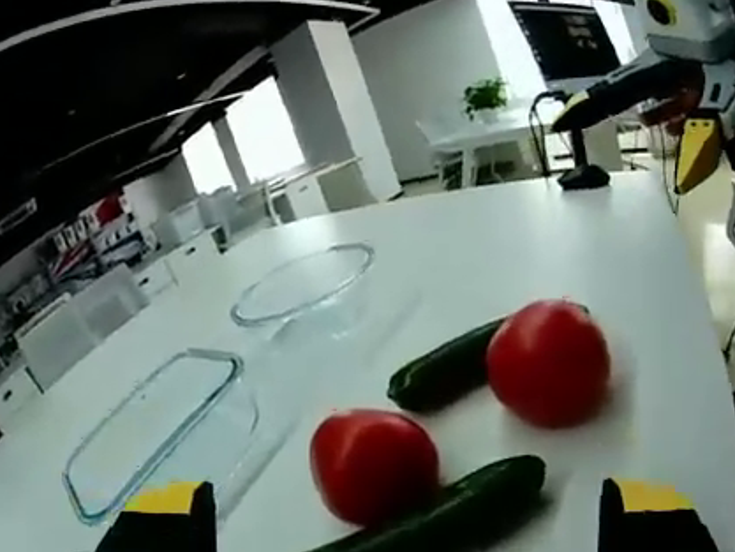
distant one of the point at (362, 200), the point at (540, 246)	the point at (362, 200)
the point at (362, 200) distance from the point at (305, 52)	195.5 centimetres
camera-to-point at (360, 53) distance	472.1 centimetres
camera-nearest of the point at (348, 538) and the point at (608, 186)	the point at (348, 538)
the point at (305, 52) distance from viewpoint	378.7 centimetres
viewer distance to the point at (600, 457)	15.7 centimetres
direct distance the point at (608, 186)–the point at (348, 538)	64.6 centimetres
